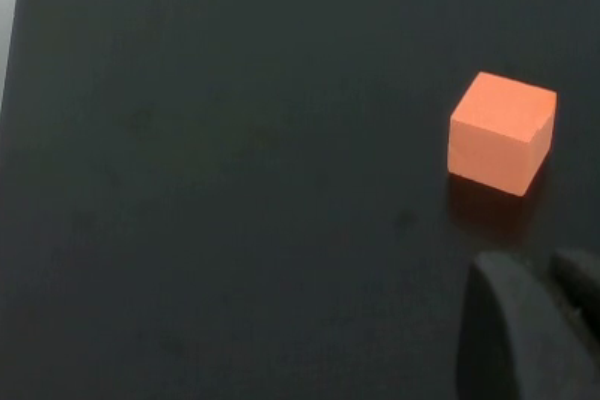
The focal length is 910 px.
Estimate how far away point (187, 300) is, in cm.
43.1
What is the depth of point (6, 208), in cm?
49.4
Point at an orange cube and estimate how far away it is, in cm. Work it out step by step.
Pixel: (501, 131)
Endpoints: (485, 185), (514, 81)
Size in pixels = √((514 − 485)² + (185 − 81)²) = 108 px
Physical size ≈ 5.4 cm
Distance from the camera = focal length × physical size ÷ size in pixels = 910 × 5.4 ÷ 108 = 45.5 cm
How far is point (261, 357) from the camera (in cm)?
40.2
